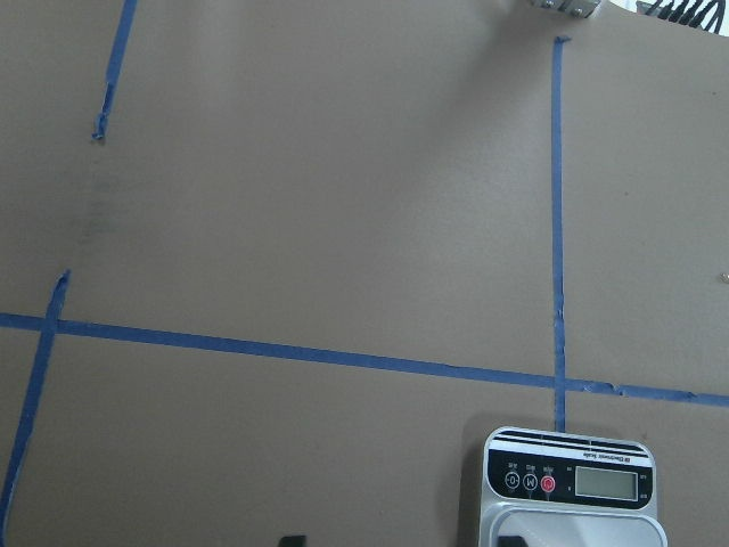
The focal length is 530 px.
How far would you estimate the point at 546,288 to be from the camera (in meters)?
0.47

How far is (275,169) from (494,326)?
8.93 inches

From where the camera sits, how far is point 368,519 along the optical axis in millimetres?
392

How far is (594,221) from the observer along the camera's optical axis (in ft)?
1.62

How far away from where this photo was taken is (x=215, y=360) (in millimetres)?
396

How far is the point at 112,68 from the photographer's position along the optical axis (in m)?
0.43

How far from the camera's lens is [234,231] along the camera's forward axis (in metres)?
0.42

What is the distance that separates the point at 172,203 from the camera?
41.7 centimetres

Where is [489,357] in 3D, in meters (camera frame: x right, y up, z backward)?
(0.103, -0.067, -0.441)

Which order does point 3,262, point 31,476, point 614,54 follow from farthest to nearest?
1. point 614,54
2. point 3,262
3. point 31,476

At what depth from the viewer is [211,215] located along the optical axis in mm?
421

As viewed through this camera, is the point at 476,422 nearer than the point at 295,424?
No

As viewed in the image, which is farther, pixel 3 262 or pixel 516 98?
pixel 516 98

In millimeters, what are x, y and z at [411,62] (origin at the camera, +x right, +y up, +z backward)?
(43, 200, -493)

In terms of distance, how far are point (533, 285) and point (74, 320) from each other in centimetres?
36.8

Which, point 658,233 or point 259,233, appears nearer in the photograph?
point 259,233

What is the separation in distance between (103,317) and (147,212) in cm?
8.6

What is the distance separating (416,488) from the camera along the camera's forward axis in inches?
15.92

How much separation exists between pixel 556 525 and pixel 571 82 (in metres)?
0.40

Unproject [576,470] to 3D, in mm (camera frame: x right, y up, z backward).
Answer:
(165, -151, -413)

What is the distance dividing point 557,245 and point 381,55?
0.24 meters

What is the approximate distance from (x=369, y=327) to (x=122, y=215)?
0.690 feet

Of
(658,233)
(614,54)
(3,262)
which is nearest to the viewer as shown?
(3,262)
